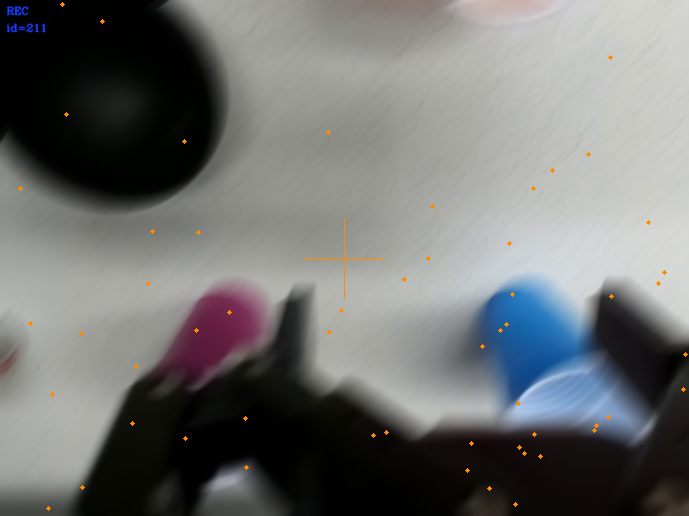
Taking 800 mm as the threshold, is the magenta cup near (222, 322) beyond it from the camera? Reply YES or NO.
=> NO
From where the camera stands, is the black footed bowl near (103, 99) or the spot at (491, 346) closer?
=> I'd say the black footed bowl near (103, 99).
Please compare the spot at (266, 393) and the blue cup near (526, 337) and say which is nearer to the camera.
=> The spot at (266, 393) is the nearer one.
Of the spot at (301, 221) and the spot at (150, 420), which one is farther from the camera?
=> The spot at (301, 221) is the more distant one.
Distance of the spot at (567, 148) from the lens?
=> 358 mm from the camera.
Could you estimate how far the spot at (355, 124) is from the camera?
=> Roughly 345 mm.
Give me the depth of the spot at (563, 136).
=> It's roughly 354 mm from the lens.
